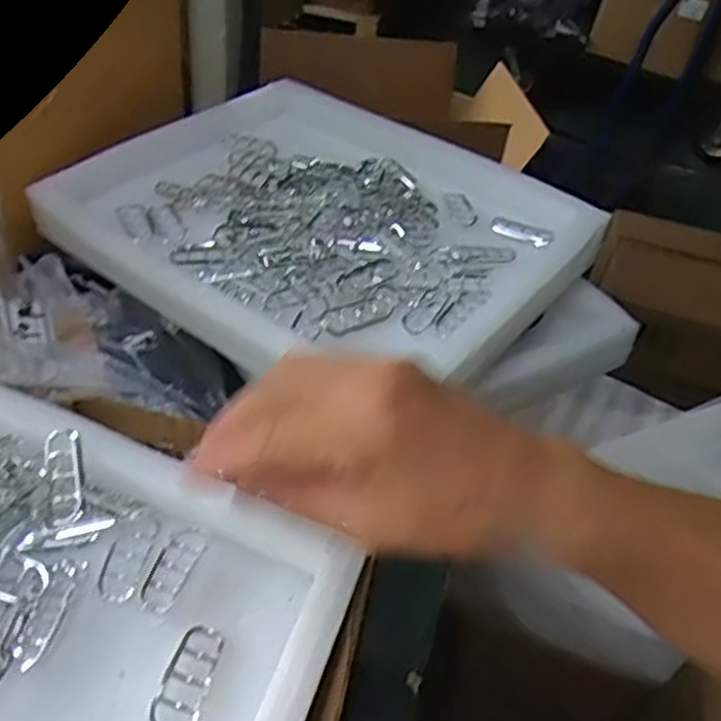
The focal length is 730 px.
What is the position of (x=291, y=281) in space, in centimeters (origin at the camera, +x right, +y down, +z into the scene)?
(-4.8, -5.5, 51.1)

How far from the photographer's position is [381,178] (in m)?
0.595

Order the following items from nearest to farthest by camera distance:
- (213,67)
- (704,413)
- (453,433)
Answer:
(453,433), (213,67), (704,413)

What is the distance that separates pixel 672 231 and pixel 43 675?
5.352 feet

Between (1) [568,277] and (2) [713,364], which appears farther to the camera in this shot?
(2) [713,364]

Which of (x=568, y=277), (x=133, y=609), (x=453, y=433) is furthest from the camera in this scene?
(x=568, y=277)

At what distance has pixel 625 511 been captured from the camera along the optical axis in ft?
1.049

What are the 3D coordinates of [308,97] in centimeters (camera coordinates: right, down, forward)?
(-4.9, -24.8, 68.9)

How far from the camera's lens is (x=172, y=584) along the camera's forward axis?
376 millimetres

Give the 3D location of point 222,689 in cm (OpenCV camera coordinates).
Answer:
(-6.4, 15.4, 34.2)

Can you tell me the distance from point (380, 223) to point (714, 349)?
1168 millimetres

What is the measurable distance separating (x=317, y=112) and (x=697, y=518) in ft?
1.631

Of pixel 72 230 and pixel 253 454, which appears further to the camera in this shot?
pixel 72 230

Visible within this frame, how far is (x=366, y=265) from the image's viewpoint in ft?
1.742

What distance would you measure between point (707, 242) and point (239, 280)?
1.421 meters

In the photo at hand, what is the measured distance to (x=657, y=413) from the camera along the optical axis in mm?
1065

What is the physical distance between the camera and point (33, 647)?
1.103 ft

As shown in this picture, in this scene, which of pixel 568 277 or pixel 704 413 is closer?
pixel 568 277

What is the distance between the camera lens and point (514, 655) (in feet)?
2.755

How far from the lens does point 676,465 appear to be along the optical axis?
2.863 feet

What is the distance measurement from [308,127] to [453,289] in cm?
25.5

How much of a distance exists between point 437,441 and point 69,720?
0.684 ft

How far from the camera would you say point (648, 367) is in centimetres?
149.4
